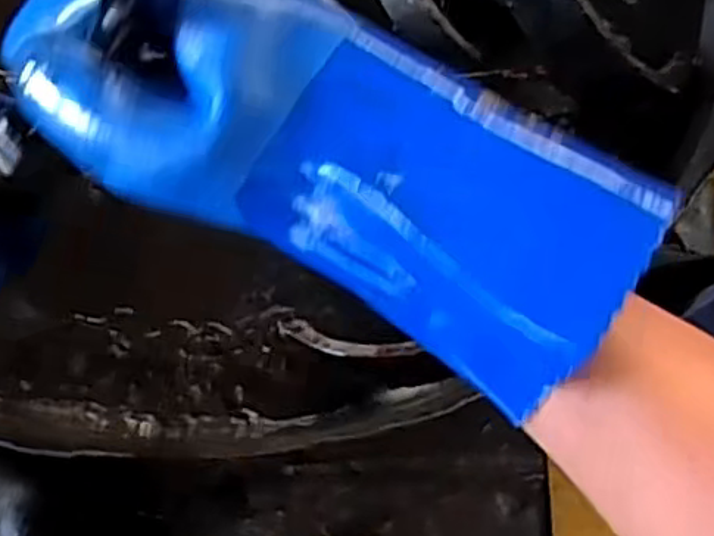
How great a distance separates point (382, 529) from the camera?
81.8 cm

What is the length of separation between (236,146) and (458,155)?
0.071 m

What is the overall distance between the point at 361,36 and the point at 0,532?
2.079 feet

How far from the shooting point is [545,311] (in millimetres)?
255

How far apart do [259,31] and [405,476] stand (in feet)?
2.005

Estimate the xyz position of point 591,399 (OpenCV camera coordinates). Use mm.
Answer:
(71, 40, 267)

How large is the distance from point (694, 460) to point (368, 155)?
0.132 meters

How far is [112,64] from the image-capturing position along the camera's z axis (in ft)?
0.940

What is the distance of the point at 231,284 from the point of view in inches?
20.25

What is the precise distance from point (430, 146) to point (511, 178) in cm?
2.7

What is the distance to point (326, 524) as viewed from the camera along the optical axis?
819mm

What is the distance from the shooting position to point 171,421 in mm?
499

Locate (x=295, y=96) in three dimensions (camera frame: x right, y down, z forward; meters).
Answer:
(-0.019, -0.054, 0.275)

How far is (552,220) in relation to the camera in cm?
25.3

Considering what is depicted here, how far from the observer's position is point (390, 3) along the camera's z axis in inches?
19.10

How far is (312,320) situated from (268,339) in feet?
0.094

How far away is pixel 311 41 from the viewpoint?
0.273 metres

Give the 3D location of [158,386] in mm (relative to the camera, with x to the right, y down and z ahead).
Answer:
(-111, 66, 499)
